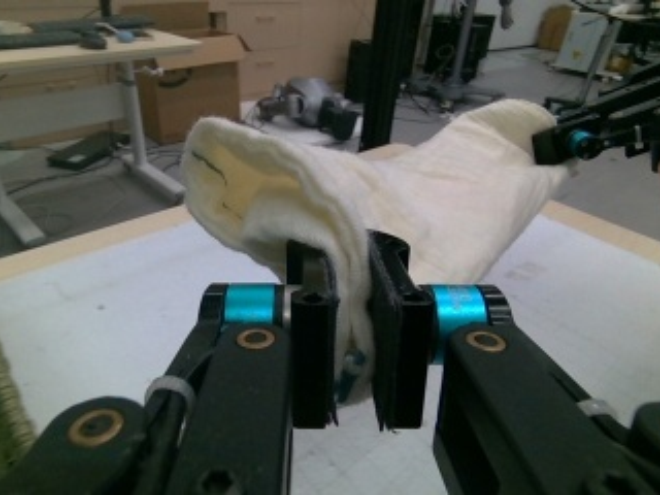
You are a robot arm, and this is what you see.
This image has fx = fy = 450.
Judging by eye, point x=580, y=234 is 1.9 ft from the camera.
The 3D distance between point x=456, y=54 and point x=580, y=234 comes to 11.0 ft.
Relative to the camera, point x=275, y=52 sits at a depth of 9.8 ft.
Between point x=23, y=314 and point x=456, y=54, the one that comes first in depth is point x=23, y=314.
Behind point x=628, y=310, at a greater camera distance, sits point x=444, y=106, by 9.5 ft.
In the real scene, point x=23, y=314 and point x=628, y=310 are separated by 1.8 ft, point to point.
